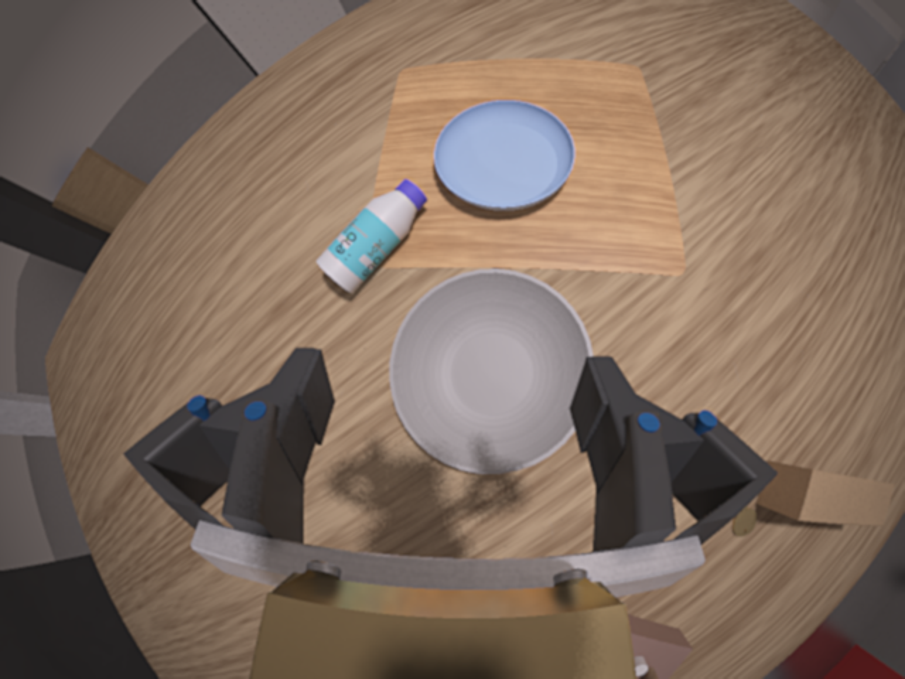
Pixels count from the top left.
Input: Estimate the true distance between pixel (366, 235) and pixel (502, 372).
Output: 161 mm
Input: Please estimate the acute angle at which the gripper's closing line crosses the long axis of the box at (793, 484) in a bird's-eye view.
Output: 14 deg
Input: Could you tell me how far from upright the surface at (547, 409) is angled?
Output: 50 deg
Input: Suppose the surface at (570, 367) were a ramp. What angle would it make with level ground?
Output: 49 deg
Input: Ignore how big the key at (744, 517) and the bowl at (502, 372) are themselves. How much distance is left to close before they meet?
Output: 185 mm
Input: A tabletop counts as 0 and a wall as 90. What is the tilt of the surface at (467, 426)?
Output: 35 deg
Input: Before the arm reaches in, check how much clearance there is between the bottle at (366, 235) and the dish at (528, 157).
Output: 21 mm
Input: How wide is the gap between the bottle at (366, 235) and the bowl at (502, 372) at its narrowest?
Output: 63 mm
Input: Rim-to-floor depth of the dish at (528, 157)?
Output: 21 mm
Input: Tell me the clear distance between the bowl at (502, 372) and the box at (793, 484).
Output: 199 mm
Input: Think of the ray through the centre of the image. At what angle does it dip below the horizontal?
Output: 76 deg
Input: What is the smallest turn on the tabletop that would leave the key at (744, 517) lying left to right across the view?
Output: 85 deg
